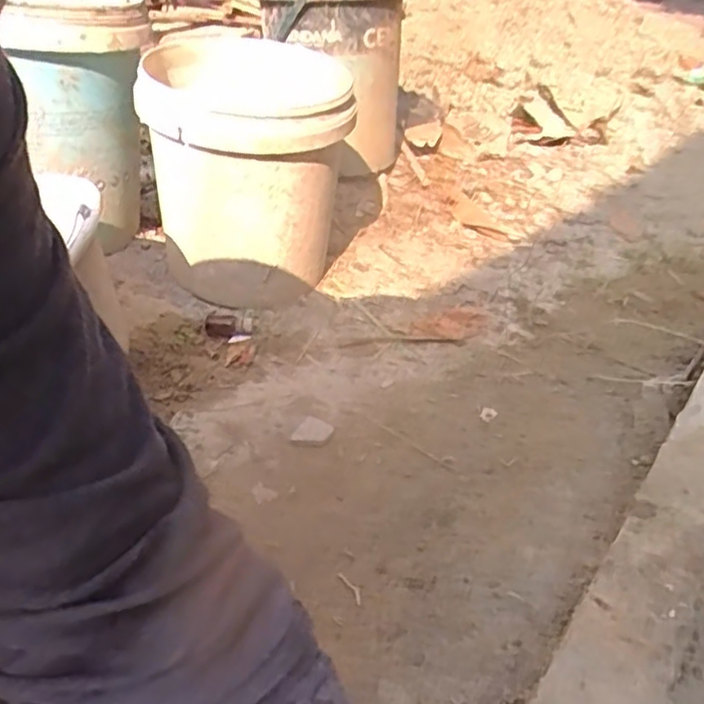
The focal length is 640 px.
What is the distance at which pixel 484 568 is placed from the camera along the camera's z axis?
2.108 feet

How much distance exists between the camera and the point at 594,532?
68.8 cm

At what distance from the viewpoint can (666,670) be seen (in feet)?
1.49

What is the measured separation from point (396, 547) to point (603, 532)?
0.23 m

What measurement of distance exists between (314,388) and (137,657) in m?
0.64

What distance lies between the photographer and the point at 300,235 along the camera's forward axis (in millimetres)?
936

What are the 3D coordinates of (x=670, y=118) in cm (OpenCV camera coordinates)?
(111.7, -81.9, 223.3)

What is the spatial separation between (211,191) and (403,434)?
417 mm

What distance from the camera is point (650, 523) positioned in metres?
0.56

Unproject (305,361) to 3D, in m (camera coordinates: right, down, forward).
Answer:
(-0.066, 0.013, 0.910)

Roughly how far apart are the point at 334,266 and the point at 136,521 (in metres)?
0.92

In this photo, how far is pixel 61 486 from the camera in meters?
0.20

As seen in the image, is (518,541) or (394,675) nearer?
(394,675)

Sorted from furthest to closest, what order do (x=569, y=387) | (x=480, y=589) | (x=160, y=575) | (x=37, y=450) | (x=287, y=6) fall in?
1. (x=287, y=6)
2. (x=569, y=387)
3. (x=480, y=589)
4. (x=160, y=575)
5. (x=37, y=450)

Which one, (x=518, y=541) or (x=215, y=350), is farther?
(x=215, y=350)

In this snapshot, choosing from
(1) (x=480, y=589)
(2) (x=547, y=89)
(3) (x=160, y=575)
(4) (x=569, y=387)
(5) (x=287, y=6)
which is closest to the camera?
(3) (x=160, y=575)

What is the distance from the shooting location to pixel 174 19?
1.80m

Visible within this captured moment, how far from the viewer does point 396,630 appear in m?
0.58

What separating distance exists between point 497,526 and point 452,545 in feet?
0.21

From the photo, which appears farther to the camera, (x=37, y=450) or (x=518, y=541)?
(x=518, y=541)

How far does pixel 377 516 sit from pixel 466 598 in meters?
0.12

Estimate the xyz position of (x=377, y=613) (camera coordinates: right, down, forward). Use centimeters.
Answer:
(2.4, 24.5, 59.6)

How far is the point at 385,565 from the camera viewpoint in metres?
0.64
